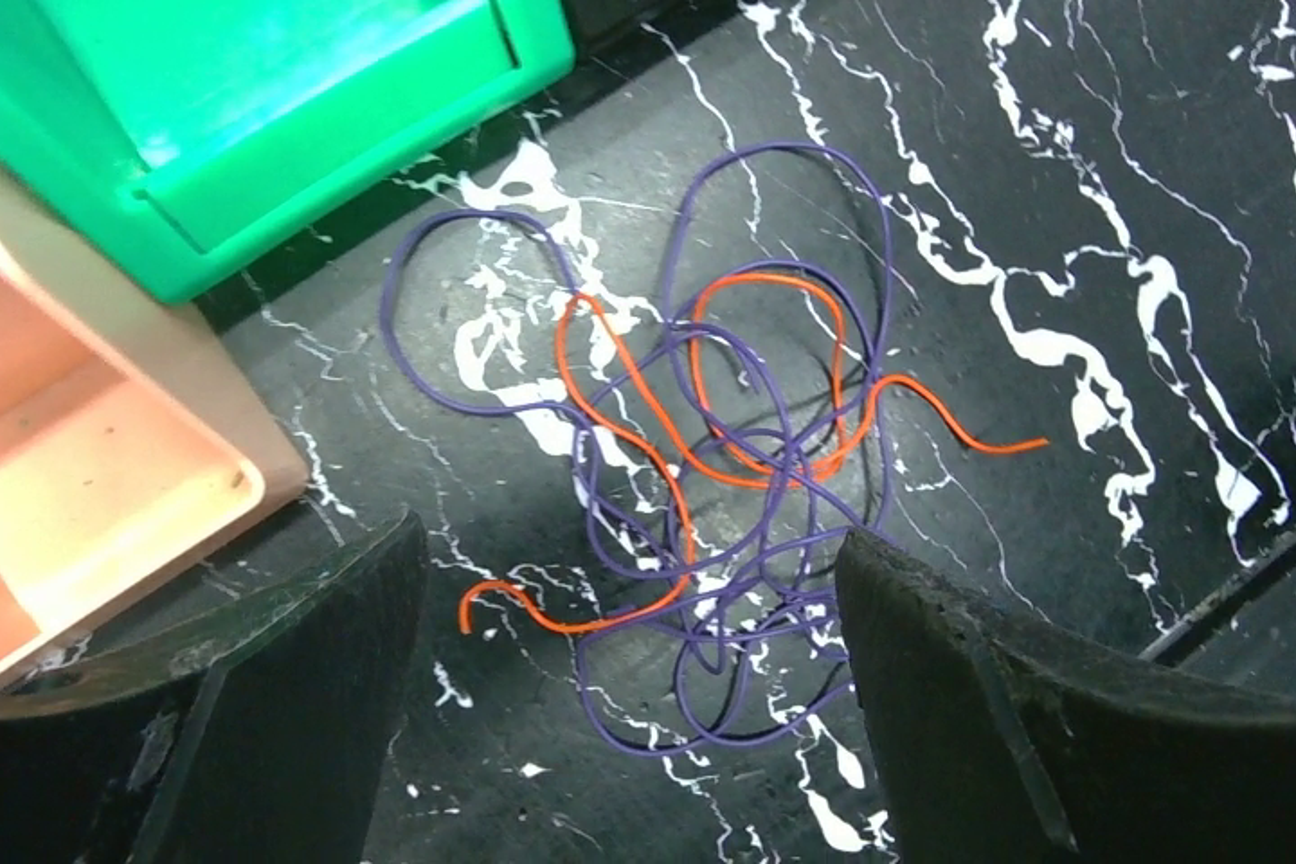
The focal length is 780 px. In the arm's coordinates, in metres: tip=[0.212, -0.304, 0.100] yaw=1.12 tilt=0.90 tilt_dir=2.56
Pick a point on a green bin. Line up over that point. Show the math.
Green bin: pixel (103, 94)
Going straight down, the gripper lands at: (585, 503)
Error right in the image: about -0.131 m
Error up in the image: about 0.111 m
Image right, in the arm's axes = (cos(yaw), sin(yaw)) = (cos(1.12), sin(1.12)) = (0.436, 0.900)
Image up, in the arm's axes = (-sin(yaw), cos(yaw)) = (-0.900, 0.436)
Move = error right * image right + error up * image up = -0.131 * (0.436, 0.900) + 0.111 * (-0.900, 0.436) = (-0.157, -0.070) m
Goal = tip + move = (0.212, -0.304) + (-0.157, -0.070) = (0.055, -0.374) m
Distance to move = sqrt((-0.157)^2 + (-0.070)^2) = 0.172 m
Lined up to begin with (within 0.02 m)? 0.172 >= 0.02, so no
